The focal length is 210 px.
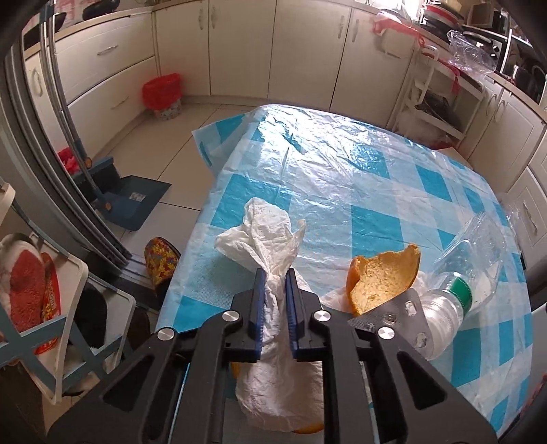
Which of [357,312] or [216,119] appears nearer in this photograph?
[357,312]

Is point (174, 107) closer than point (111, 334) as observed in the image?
No

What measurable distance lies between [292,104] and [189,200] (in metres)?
0.821

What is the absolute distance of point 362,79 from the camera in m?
0.849

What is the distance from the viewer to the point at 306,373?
0.085 m

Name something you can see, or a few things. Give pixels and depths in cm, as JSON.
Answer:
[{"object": "silver blister pack", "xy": [397, 314], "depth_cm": 8.9}, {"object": "crumpled white tissue", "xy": [269, 245], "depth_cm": 13.3}, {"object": "blue-and-white checked table", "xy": [359, 177], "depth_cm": 20.4}]

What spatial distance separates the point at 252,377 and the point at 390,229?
0.161 metres

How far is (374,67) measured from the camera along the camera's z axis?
0.769m

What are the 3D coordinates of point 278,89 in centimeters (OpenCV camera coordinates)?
(3.2, -74.6, 101.9)

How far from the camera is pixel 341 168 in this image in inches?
8.18

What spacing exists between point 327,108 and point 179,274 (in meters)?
1.209

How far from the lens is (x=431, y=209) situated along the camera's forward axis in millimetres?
192

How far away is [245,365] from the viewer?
0.282 ft

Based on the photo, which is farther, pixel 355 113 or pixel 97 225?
pixel 355 113

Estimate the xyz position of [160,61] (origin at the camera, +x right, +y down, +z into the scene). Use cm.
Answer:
(-69.5, -99.1, 88.2)

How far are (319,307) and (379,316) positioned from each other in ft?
0.118

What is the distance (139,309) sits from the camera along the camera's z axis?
43.1 centimetres

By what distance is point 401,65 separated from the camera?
699 mm
